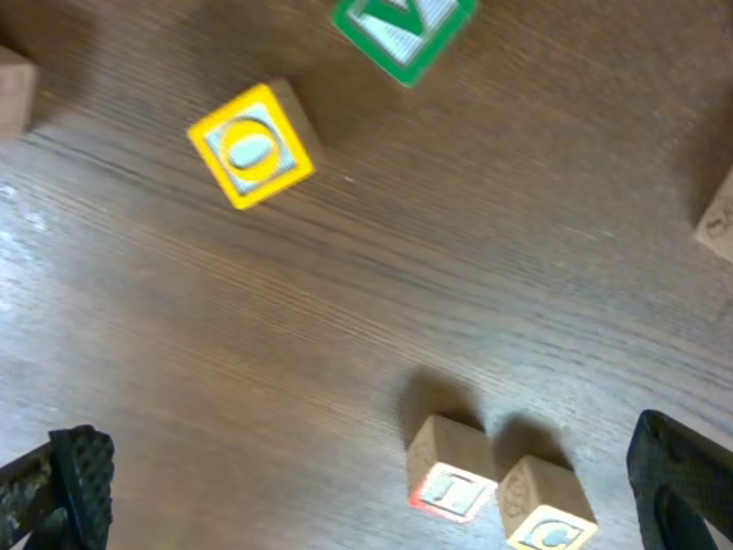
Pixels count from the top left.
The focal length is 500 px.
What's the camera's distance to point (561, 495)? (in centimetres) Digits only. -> 22.7
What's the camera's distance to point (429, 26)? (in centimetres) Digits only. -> 13.9
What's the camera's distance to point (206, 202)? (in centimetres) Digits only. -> 19.7
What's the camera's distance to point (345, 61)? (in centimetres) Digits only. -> 17.3
